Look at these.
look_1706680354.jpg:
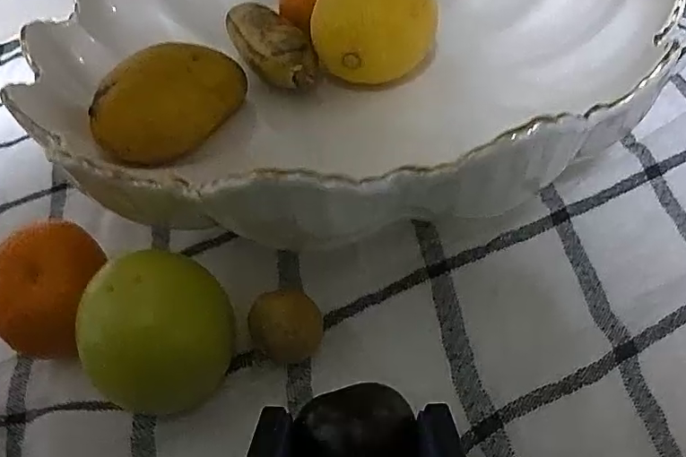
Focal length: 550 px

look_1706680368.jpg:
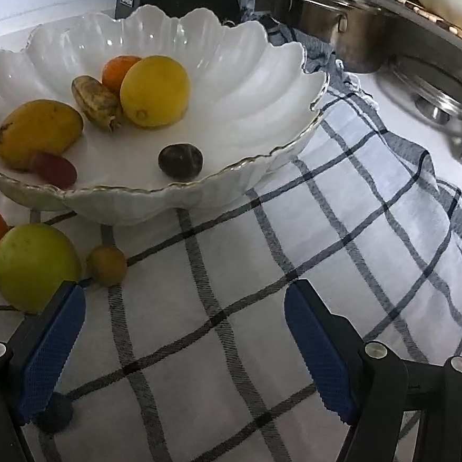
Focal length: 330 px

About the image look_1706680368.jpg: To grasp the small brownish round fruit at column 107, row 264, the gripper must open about 2.2 cm.
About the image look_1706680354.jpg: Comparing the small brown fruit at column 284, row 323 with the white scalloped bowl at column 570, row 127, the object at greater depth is the small brown fruit.
